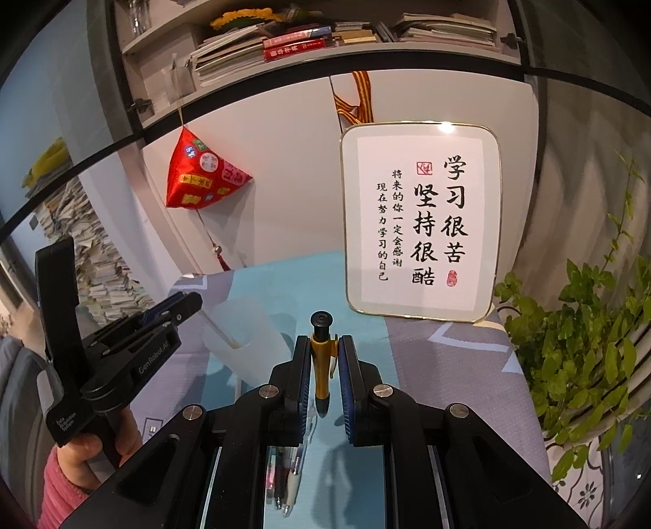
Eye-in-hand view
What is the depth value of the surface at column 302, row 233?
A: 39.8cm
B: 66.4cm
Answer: B: 66.4cm
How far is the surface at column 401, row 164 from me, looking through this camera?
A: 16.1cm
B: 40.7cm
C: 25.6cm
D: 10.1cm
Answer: C: 25.6cm
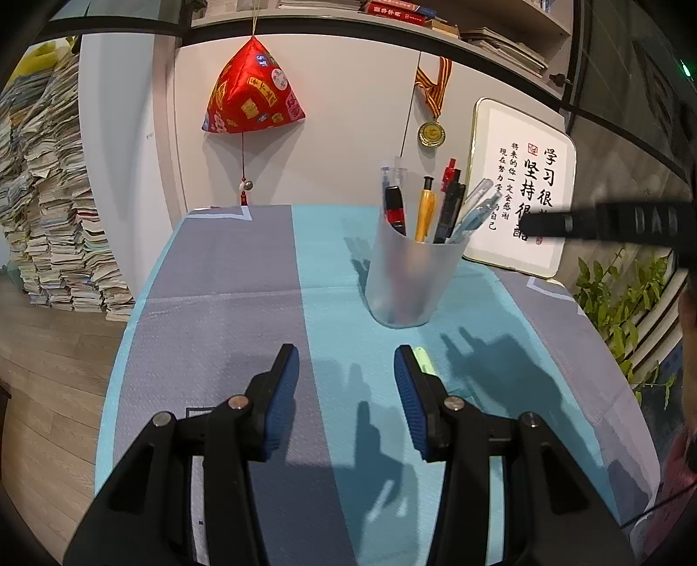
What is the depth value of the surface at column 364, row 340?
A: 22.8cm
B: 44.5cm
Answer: A: 22.8cm
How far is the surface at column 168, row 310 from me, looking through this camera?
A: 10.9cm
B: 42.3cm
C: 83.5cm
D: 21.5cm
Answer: D: 21.5cm
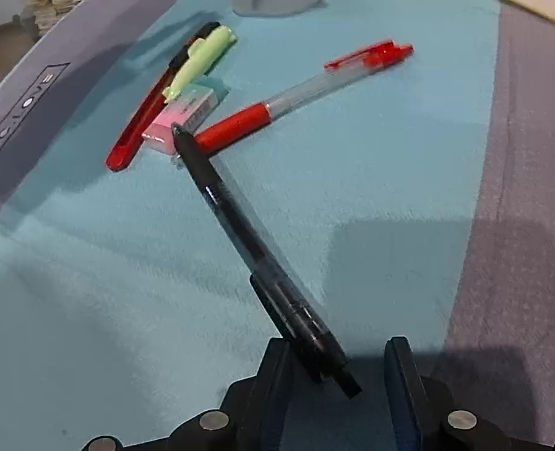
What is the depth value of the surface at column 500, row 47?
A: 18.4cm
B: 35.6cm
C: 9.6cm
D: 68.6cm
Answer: A: 18.4cm
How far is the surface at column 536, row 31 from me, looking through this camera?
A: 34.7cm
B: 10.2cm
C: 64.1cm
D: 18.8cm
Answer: D: 18.8cm
